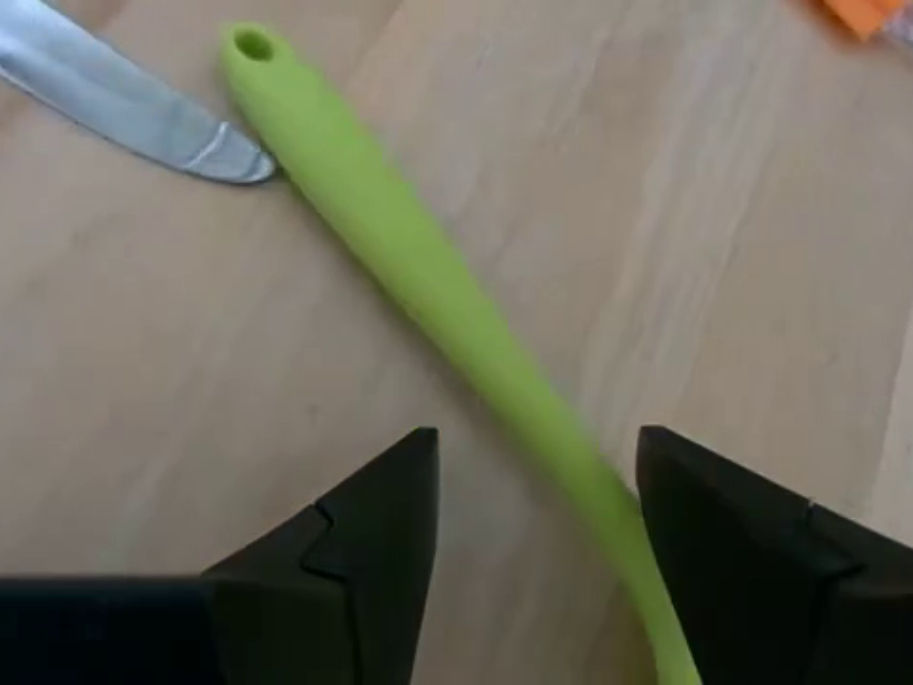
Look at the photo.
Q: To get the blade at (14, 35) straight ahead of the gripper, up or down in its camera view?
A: Up
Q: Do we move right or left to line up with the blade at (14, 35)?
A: Left
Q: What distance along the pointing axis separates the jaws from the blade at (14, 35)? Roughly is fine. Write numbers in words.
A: Twenty-seven millimetres
